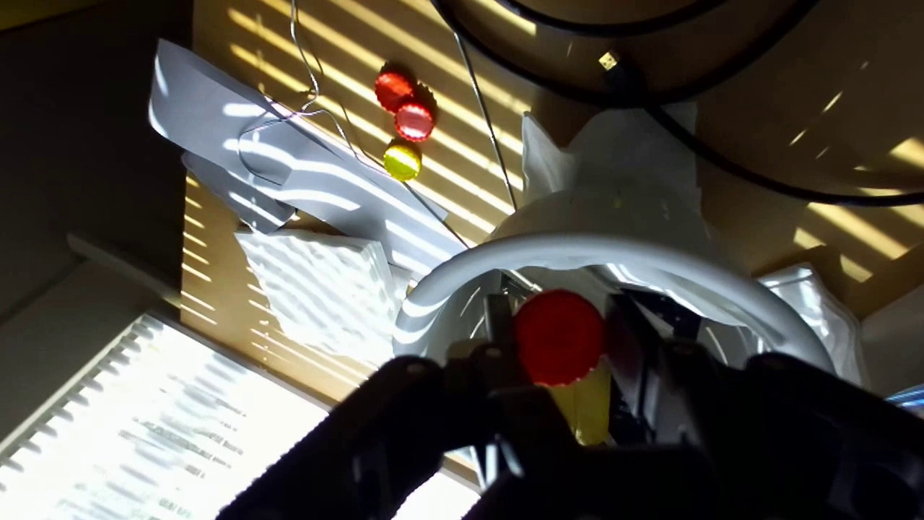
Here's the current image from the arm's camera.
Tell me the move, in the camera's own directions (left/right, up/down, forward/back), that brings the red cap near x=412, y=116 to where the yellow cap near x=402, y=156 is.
left by 1.1 cm; down by 2.5 cm; forward by 2.9 cm
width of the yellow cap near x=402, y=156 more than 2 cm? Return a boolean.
true
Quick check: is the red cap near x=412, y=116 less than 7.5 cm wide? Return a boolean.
true
